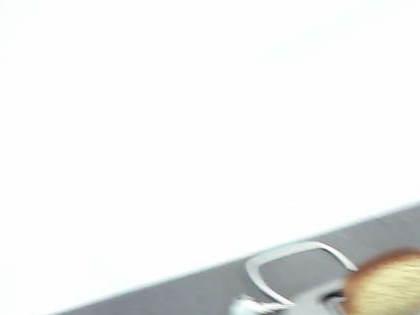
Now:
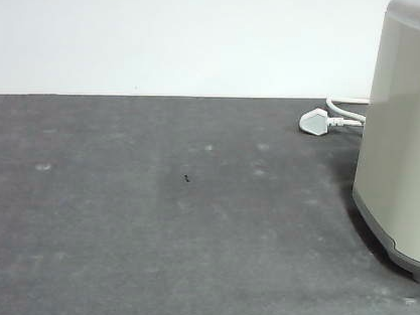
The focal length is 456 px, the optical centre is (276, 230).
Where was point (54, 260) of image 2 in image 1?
out of view
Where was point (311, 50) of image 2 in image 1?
[225, 226]
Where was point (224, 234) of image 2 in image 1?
out of view
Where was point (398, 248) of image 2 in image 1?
out of view
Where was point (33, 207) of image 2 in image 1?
out of view
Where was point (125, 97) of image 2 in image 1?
[64, 313]
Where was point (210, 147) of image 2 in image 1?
out of view
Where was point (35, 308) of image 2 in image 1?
out of view
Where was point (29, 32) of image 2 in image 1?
out of view
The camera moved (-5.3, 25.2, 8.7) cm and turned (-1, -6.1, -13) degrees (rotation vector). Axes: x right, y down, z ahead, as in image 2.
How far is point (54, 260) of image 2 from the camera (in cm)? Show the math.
In image 1: out of view, so can't triangulate
Depth by eye ≈ 34.7 cm
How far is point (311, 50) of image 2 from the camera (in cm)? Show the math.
In image 1: (225, 226)
Lens distortion: small
Corrected for the turn = (225, 226) rotated by (1, 6.1, 13) degrees = (276, 212)
Shift in y = 212 − 50 = 162 px
Pixels from centre = 212 − 230 = -18 px
Depth = (focal length × move down − pixels from centre × move ahead) ÷ shift = (456 × 25.2 − (-18) × 8.7) ÷ 162 = (11491.2 − (-156.6)) ÷ 162 = 11647.8 ÷ 162 = 71.9 cm
